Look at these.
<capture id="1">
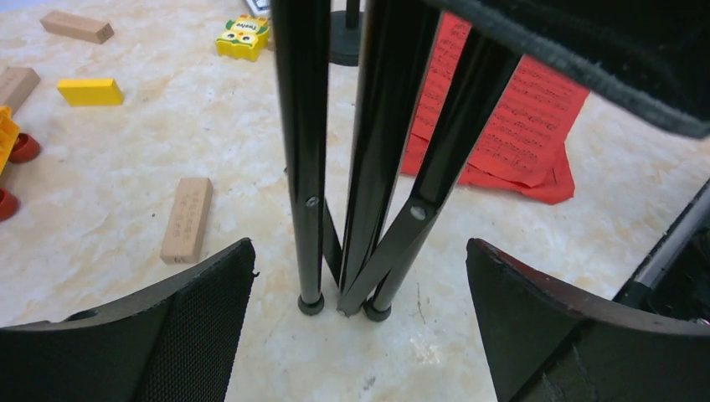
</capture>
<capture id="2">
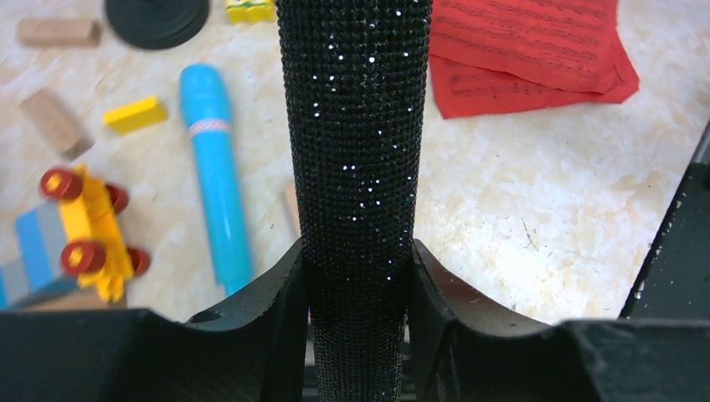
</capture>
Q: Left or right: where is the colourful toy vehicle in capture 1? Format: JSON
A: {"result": "left"}
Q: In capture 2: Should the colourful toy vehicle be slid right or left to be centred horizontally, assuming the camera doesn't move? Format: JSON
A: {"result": "right"}
